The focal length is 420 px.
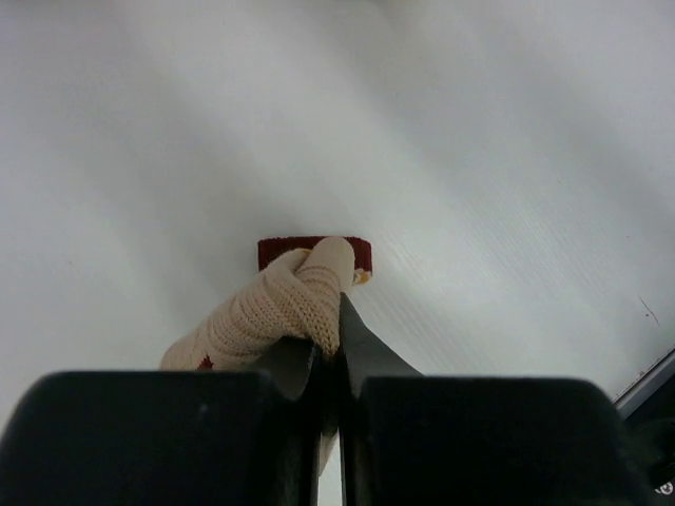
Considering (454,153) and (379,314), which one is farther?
(454,153)

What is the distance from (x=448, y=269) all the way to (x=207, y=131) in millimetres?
184

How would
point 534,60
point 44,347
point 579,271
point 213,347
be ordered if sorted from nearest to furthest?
point 213,347 < point 44,347 < point 579,271 < point 534,60

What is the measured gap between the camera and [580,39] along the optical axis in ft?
1.060

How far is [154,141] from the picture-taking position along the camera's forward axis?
267 mm

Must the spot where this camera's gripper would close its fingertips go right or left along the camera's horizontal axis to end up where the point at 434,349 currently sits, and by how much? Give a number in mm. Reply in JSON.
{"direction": "right", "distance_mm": 64}

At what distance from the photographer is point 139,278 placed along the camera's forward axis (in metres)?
0.250

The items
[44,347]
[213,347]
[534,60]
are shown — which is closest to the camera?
[213,347]

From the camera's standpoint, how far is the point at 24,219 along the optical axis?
24.9 cm

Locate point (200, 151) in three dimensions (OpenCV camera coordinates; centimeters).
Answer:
(-9.0, -6.8, 26.9)

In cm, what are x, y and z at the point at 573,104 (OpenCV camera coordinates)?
(17.8, -11.4, 31.1)

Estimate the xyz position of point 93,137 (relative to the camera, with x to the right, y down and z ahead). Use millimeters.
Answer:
(-157, -75, 263)

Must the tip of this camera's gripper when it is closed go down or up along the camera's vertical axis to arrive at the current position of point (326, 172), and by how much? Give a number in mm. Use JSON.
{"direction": "up", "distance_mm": 74}

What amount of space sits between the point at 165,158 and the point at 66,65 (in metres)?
0.091

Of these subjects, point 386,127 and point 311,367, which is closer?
point 311,367

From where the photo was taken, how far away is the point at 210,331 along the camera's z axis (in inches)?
4.35

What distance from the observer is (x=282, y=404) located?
0.139 ft

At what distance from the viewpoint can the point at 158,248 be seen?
255 millimetres

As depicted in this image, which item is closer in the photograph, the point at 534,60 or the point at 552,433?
the point at 552,433

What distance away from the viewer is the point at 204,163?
268 mm

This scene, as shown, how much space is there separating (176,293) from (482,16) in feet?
0.990

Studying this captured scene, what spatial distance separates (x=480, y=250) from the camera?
280 mm

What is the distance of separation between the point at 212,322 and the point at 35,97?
25.1 centimetres

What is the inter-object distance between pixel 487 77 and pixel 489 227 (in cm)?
11.5

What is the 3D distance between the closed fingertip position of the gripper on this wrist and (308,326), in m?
0.049

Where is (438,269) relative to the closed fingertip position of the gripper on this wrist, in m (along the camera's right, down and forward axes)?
(0.069, -0.009, 0.125)

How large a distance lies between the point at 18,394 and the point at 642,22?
51.5 cm
